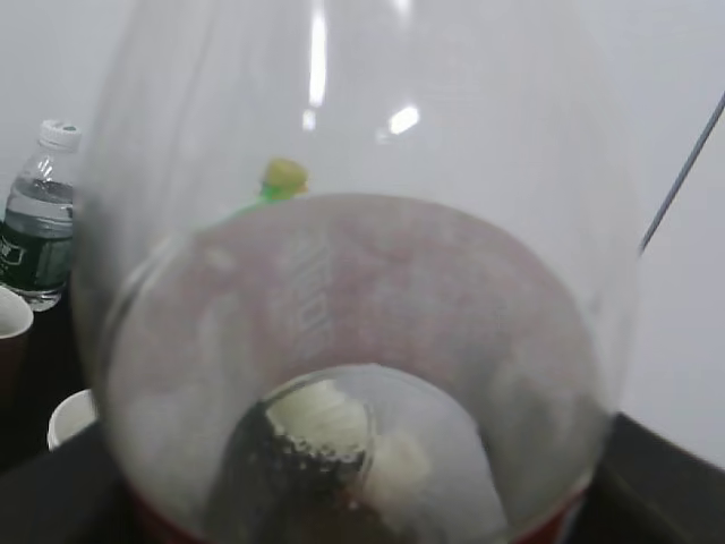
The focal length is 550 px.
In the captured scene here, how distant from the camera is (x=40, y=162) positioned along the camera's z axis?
466mm

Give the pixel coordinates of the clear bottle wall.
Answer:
(341, 312)
